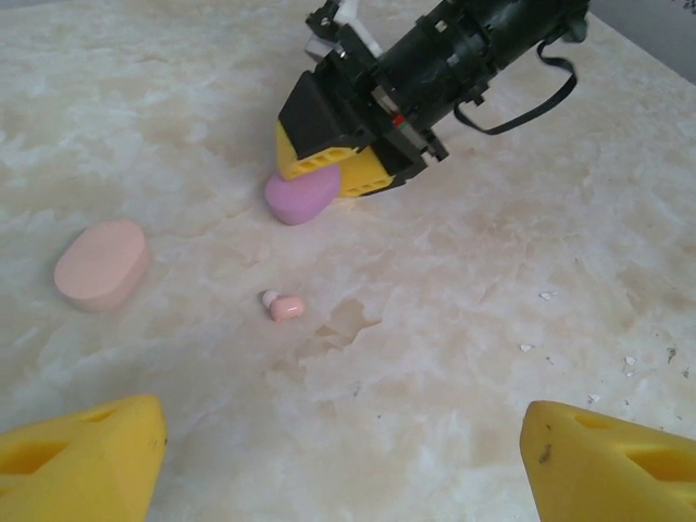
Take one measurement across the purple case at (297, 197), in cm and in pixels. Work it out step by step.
Actual size: about 5.3 cm
Opposite edges: (268, 203), (338, 190)
Size in the image = sqrt((338 - 268)^2 + (203 - 190)^2) = 71 px
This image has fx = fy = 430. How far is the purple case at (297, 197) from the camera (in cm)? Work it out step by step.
Depth = focal length * actual size / size in the image = 430 * 5.3 / 71 = 32.1 cm
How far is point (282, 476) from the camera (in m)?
0.233
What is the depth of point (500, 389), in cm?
28.1
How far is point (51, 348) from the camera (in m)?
0.247
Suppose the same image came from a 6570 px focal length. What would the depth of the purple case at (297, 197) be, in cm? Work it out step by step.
Depth = focal length * actual size / size in the image = 6570 * 5.3 / 71 = 490.4 cm
